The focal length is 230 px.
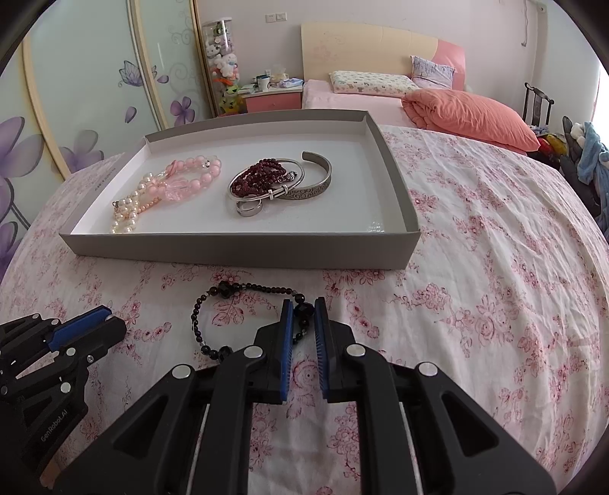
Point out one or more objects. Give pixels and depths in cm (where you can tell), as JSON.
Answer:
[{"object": "floral wardrobe", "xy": [76, 95]}, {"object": "grey shallow tray", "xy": [243, 248], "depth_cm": 12.8}, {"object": "ring", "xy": [250, 211]}, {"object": "black bead bracelet", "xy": [228, 289]}]

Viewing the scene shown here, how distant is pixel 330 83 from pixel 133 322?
195.9cm

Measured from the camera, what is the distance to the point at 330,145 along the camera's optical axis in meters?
0.241

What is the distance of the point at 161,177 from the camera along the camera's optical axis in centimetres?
21.8

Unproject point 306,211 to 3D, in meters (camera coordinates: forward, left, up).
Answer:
(0.176, -0.002, 0.027)

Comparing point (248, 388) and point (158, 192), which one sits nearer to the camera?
point (248, 388)

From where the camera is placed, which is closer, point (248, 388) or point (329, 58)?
point (248, 388)

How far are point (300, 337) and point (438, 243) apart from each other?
117mm

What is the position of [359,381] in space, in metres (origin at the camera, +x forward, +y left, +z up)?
(0.067, -0.018, -0.044)

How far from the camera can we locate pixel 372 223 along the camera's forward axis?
0.536ft

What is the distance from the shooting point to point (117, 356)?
0.106 metres

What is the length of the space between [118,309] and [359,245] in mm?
172

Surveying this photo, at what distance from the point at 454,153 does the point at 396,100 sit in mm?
1371

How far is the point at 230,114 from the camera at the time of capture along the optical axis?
1.713 meters

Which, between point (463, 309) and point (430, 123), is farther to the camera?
point (430, 123)

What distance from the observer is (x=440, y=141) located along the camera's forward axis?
260 mm

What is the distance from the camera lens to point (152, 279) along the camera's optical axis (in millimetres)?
145

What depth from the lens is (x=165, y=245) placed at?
13.2cm
